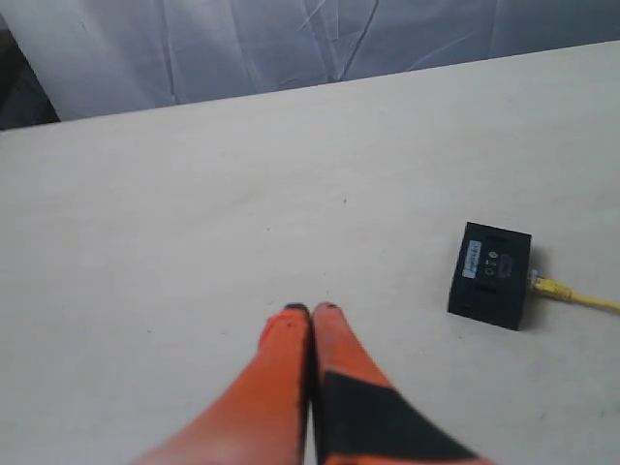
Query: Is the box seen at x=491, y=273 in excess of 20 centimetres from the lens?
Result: Yes
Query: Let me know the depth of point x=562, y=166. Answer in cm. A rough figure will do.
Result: 51 centimetres
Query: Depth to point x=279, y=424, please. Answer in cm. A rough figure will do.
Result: 7 centimetres
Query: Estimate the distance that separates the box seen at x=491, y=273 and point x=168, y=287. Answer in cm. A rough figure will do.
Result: 28 centimetres
